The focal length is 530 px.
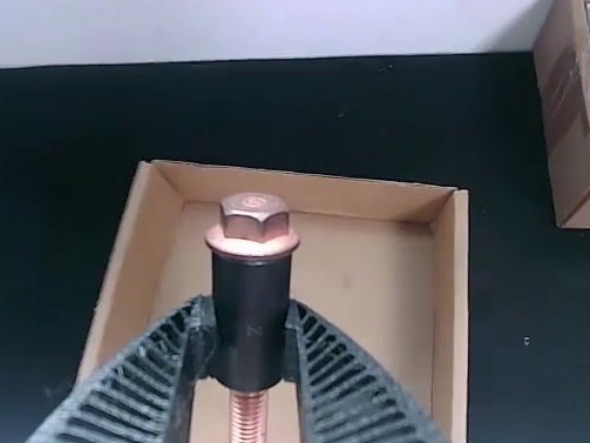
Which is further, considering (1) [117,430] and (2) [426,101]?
(2) [426,101]

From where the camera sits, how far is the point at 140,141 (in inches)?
12.92

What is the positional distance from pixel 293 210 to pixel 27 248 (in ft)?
0.53

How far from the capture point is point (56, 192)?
0.32 meters

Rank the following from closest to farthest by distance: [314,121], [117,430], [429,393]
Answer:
[117,430] < [429,393] < [314,121]

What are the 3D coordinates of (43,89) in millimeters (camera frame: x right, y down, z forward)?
(-170, -89, 353)

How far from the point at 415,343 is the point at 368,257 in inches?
1.88

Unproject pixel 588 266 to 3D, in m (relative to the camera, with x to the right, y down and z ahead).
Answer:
(0.141, 0.022, 0.267)

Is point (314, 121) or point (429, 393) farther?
point (314, 121)

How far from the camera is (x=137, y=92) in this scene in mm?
343

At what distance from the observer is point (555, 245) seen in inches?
10.73

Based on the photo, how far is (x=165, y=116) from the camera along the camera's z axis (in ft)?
1.09

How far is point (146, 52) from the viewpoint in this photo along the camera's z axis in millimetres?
348

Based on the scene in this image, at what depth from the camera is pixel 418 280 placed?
0.27 meters

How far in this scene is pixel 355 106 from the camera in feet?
1.05

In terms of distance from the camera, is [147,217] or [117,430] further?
[147,217]

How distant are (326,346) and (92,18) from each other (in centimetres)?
28.9

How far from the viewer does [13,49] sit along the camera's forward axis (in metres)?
0.35

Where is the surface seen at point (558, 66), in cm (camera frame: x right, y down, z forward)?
(13.7, -8.1, 28.8)

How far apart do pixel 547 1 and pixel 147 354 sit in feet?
0.96

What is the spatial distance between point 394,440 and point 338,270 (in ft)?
0.62

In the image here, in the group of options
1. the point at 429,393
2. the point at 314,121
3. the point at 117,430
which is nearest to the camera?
the point at 117,430

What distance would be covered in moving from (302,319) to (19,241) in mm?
247
